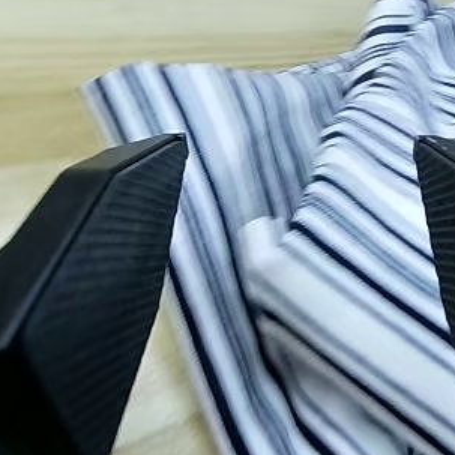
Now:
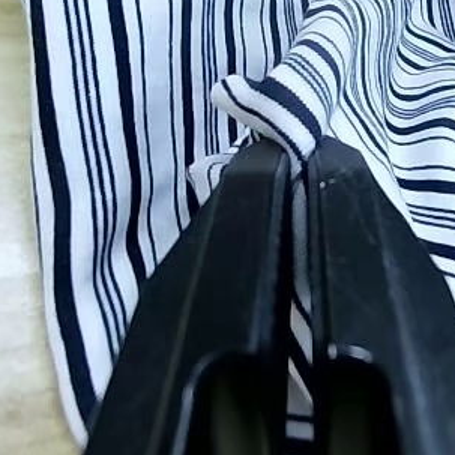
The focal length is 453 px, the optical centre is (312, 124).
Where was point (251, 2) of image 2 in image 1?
[298, 107]
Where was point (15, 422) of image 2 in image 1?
out of view
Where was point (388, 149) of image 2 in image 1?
out of view
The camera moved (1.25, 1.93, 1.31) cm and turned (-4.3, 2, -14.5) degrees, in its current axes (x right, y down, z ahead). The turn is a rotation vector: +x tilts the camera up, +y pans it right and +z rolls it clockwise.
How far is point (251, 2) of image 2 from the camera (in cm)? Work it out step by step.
In image 1: (298, 107)
Lens distortion: small
Corrected for the turn = (298, 107) rotated by (4.3, -2, 14.5) degrees = (291, 68)
Disparity in y = 68 - 2 = 66 px
Pixels from centre = 68 - 124 = -56 px
Depth = (focal length × move down - pixels from centre × move ahead) / disparity = (453 × 1.93 - (-56) × 1.31) / 66 = (874.29 - (-73.36)) / 66 = 947.65 / 66 = 14.4 cm
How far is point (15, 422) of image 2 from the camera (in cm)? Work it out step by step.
In image 1: out of view, so can't triangulate
Estimated depth ≈ 8.5 cm
